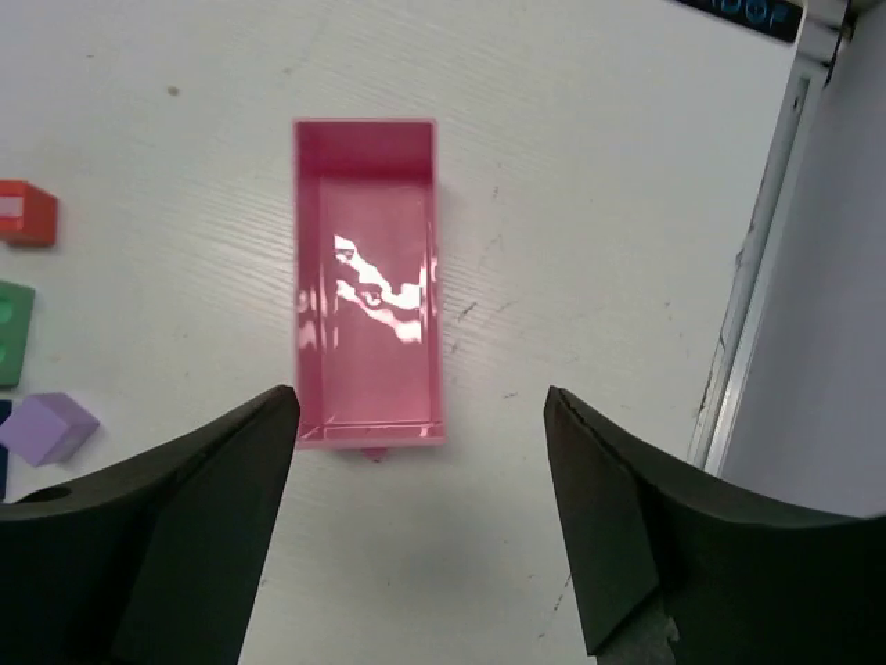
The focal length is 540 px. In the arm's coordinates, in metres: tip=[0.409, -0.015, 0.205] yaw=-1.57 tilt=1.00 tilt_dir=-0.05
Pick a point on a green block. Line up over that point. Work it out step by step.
Green block: at (17, 298)
Where the gripper would land: (407, 400)
Error right in the picture ≈ -0.229 m
Error up in the picture ≈ 0.056 m
Picture right, in the arm's axes = (cos(yaw), sin(yaw)) = (cos(-1.57), sin(-1.57)) = (0.001, -1.000)
Picture up, in the arm's axes = (-sin(yaw), cos(yaw)) = (1.000, 0.001)
Move = error right × picture right + error up × picture up = -0.229 × (0.001, -1.000) + 0.056 × (1.000, 0.001) = (0.056, 0.229) m
Goal = tip + move = (0.409, -0.015) + (0.056, 0.229) = (0.465, 0.214) m
Length of the move = √(0.056² + 0.229²) = 0.236 m
Lined up to begin with (within 0.02 m)? 0.236 ≥ 0.02, so no
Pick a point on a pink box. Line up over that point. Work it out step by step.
Pink box: at (367, 329)
Where the gripper would land: (407, 400)
Error right in the picture ≈ -0.026 m
Error up in the picture ≈ 0.045 m
Picture right, in the arm's axes = (cos(yaw), sin(yaw)) = (cos(-1.57), sin(-1.57)) = (0.001, -1.000)
Picture up, in the arm's axes = (-sin(yaw), cos(yaw)) = (1.000, 0.001)
Move = error right × picture right + error up × picture up = -0.026 × (0.001, -1.000) + 0.045 × (1.000, 0.001) = (0.045, 0.026) m
Goal = tip + move = (0.409, -0.015) + (0.045, 0.026) = (0.454, 0.011) m
Length of the move = √(0.045² + 0.026²) = 0.052 m
Lined up to begin with (within 0.02 m)? 0.052 ≥ 0.02, so no
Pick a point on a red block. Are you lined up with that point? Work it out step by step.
Red block: at (29, 211)
Where the gripper would land: (407, 400)
Error right in the picture ≈ -0.219 m
Error up in the picture ≈ 0.105 m
Picture right, in the arm's axes = (cos(yaw), sin(yaw)) = (cos(-1.57), sin(-1.57)) = (0.001, -1.000)
Picture up, in the arm's axes = (-sin(yaw), cos(yaw)) = (1.000, 0.001)
Move = error right × picture right + error up × picture up = -0.219 × (0.001, -1.000) + 0.105 × (1.000, 0.001) = (0.105, 0.219) m
Goal = tip + move = (0.409, -0.015) + (0.105, 0.219) = (0.514, 0.204) m
Length of the move = √(0.105² + 0.219²) = 0.243 m
Lined up (within 0.02 m)? 0.243 ≥ 0.02, so no
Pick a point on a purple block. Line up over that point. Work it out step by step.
Purple block: at (50, 426)
Where the gripper would land: (407, 400)
Error right in the picture ≈ -0.196 m
Error up in the picture ≈ -0.016 m
Picture right, in the arm's axes = (cos(yaw), sin(yaw)) = (cos(-1.57), sin(-1.57)) = (0.001, -1.000)
Picture up, in the arm's axes = (-sin(yaw), cos(yaw)) = (1.000, 0.001)
Move = error right × picture right + error up × picture up = -0.196 × (0.001, -1.000) + (-0.016) × (1.000, 0.001) = (-0.016, 0.196) m
Goal = tip + move = (0.409, -0.015) + (-0.016, 0.196) = (0.393, 0.181) m
Length of the move = √((-0.016)² + 0.196²) = 0.197 m
Lined up to begin with (within 0.02 m)? 0.197 ≥ 0.02, so no
